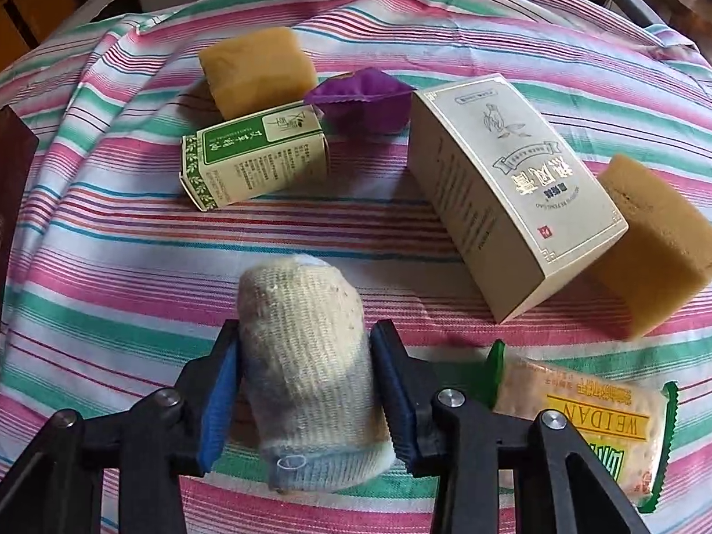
Query: Which way would a fan aimed from the purple pouch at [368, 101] at the tan sponge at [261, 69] push the air, left or right as seen by the camera?
Result: left
Query: Would a block dropped immediately to the image-right of the purple pouch crowd the space between the purple pouch and the tan sponge?
Result: no
